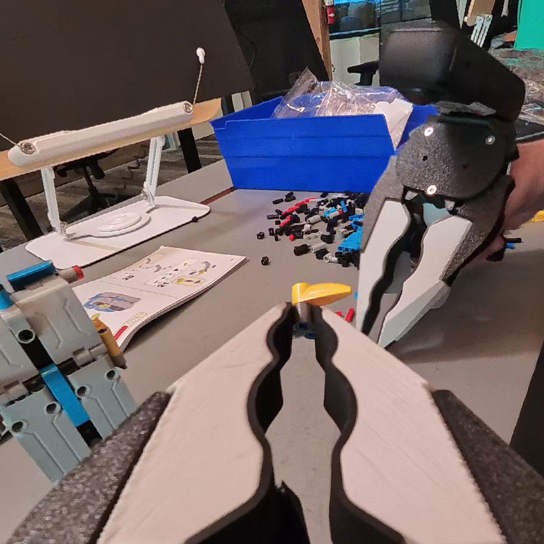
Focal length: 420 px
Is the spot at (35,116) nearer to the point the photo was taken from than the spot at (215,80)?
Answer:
Yes
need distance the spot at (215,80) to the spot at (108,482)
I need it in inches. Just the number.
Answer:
24.1
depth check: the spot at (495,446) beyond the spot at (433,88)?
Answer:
No
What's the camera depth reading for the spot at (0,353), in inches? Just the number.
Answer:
7.8
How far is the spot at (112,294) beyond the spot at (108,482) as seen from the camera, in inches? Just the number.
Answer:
14.2
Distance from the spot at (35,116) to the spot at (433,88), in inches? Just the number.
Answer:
16.3
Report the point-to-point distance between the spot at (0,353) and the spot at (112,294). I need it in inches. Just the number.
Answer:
9.3
